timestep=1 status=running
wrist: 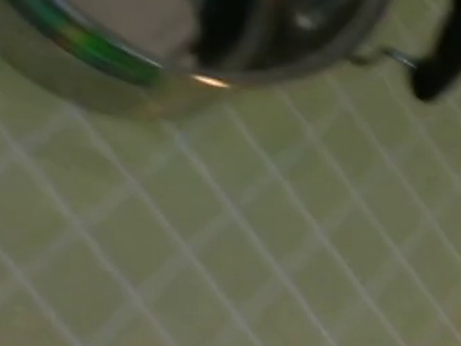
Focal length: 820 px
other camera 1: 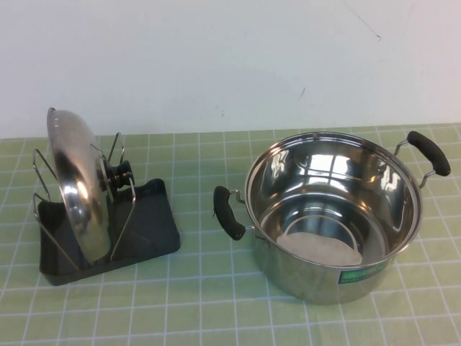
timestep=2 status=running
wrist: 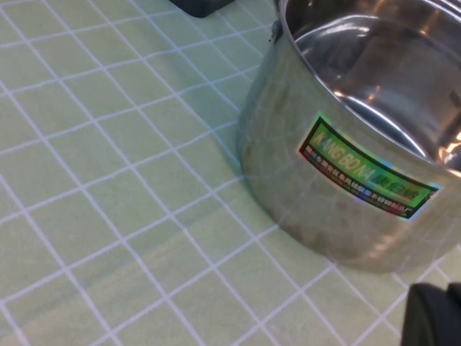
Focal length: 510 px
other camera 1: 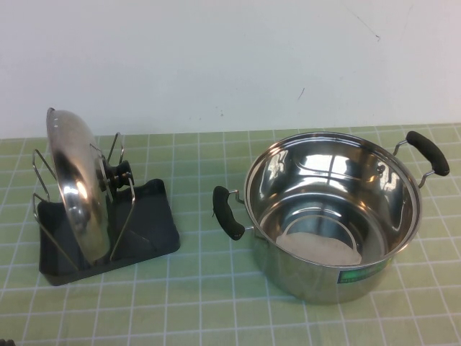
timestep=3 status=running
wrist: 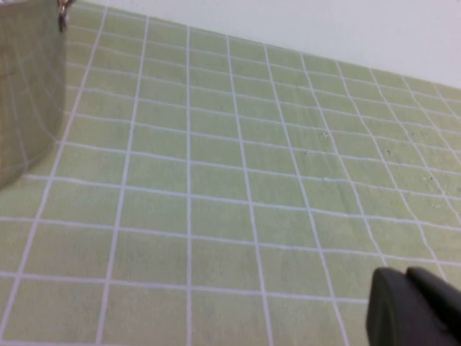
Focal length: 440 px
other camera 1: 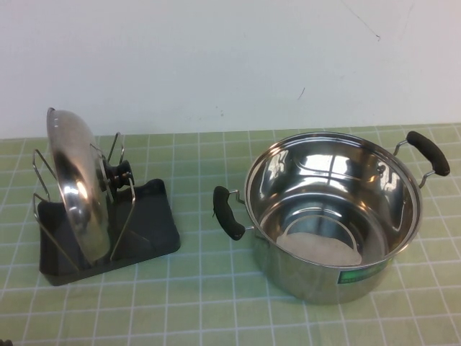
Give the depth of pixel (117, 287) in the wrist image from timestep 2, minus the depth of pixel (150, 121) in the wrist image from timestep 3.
-79 millimetres
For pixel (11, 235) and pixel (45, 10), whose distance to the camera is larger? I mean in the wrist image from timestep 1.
Pixel (11, 235)
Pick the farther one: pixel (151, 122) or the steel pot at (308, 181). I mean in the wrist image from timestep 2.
Pixel (151, 122)
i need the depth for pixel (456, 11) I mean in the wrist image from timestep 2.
426 millimetres
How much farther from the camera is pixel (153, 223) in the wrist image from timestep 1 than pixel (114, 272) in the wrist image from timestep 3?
207 millimetres
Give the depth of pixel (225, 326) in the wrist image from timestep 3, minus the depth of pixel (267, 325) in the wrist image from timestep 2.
-68 millimetres
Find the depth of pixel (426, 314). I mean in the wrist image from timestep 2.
99 millimetres
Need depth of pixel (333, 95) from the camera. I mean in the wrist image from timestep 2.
296 millimetres
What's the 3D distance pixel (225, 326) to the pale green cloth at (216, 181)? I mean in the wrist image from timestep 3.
130 millimetres
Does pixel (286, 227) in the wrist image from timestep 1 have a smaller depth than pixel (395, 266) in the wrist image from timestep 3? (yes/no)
No
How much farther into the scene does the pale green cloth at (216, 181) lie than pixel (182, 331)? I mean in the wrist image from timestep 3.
104 millimetres
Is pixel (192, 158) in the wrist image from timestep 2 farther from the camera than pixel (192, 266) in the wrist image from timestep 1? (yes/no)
No
